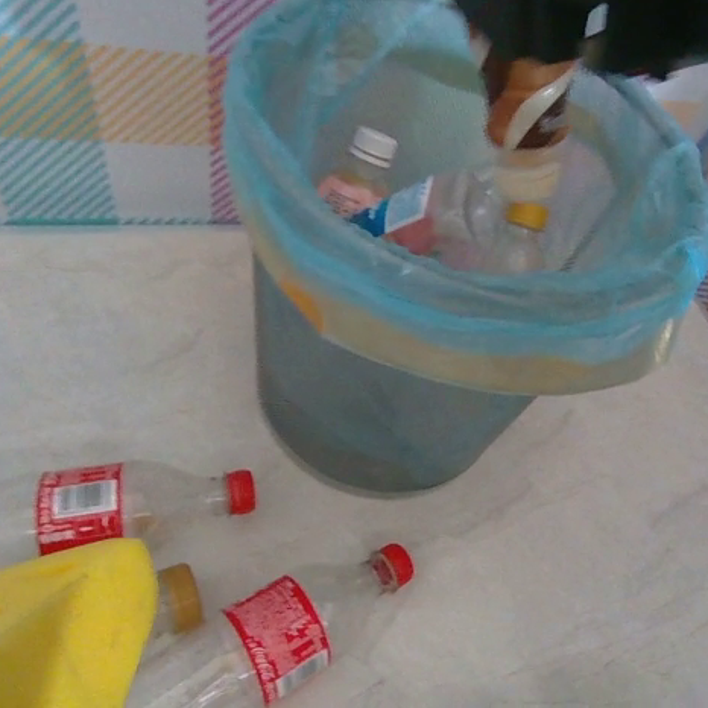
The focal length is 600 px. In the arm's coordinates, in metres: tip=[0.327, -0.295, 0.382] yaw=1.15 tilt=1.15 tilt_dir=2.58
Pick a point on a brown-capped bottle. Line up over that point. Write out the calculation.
Brown-capped bottle: at (181, 596)
Where the gripper would land: below the image
Offset right in the image ≈ -0.064 m
Offset up in the image ≈ 0.077 m
Image right, in the arm's axes = (cos(yaw), sin(yaw)) = (cos(1.15), sin(1.15)) = (0.408, 0.913)
Image up, in the arm's axes = (-sin(yaw), cos(yaw)) = (-0.913, 0.408)
Move = offset right · image right + offset up · image up = -0.064 · (0.408, 0.913) + 0.077 · (-0.913, 0.408) = (-0.096, -0.027) m
Target = tip + move = (0.327, -0.295) + (-0.096, -0.027) = (0.231, -0.322) m
Distance to move = √((-0.096)² + (-0.027)²) = 0.100 m
Lined up already (within 0.02 m)? 0.100 ≥ 0.02, so no
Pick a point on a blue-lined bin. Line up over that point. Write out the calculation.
Blue-lined bin: at (400, 389)
Where the gripper would land: below the image
Offset right in the image ≈ 0.035 m
Offset up in the image ≈ 0.158 m
Image right, in the arm's axes = (cos(yaw), sin(yaw)) = (cos(1.15), sin(1.15)) = (0.408, 0.913)
Image up, in the arm's axes = (-sin(yaw), cos(yaw)) = (-0.913, 0.408)
Move = offset right · image right + offset up · image up = 0.035 · (0.408, 0.913) + 0.158 · (-0.913, 0.408) = (-0.130, 0.096) m
Target = tip + move = (0.327, -0.295) + (-0.130, 0.096) = (0.197, -0.199) m
Distance to move = √((-0.130)² + 0.096²) = 0.162 m
Lined up already (within 0.02 m)? 0.162 ≥ 0.02, so no
